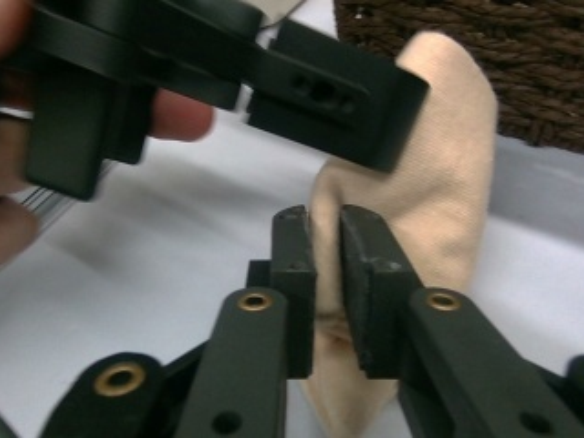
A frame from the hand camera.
the surface at [285, 249] depth value	0.082 m.
the surface at [236, 168] depth value	0.173 m.
the cloth near [444, 165] depth value	0.101 m.
